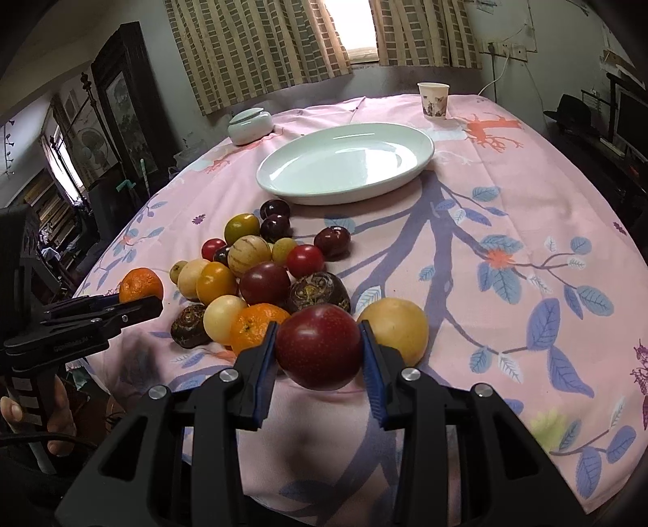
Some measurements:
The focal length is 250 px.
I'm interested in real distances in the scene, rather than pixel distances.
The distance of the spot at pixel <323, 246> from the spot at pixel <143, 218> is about 18 inches.
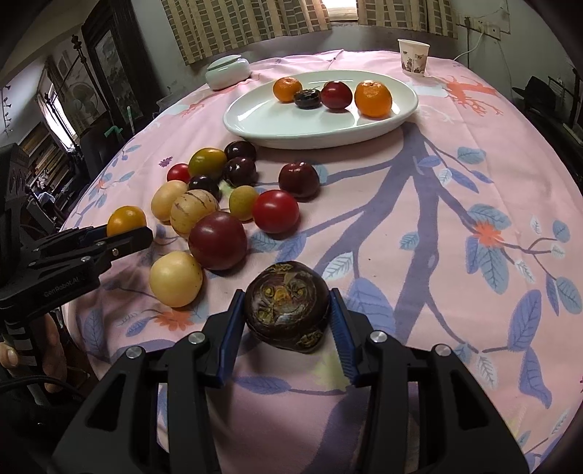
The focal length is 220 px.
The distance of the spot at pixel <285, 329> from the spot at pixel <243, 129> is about 10 inches.
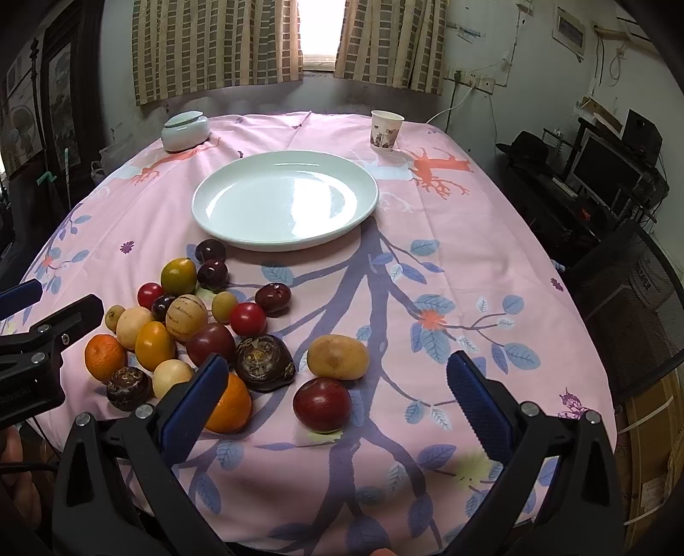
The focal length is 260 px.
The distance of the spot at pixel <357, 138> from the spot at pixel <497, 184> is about 44 inches.
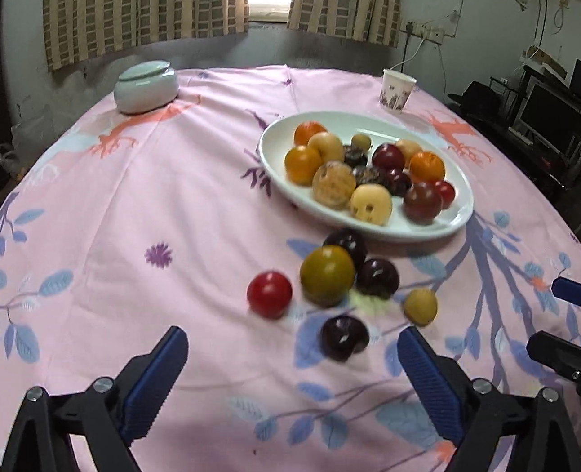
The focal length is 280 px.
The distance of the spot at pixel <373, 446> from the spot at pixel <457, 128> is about 23 inches.
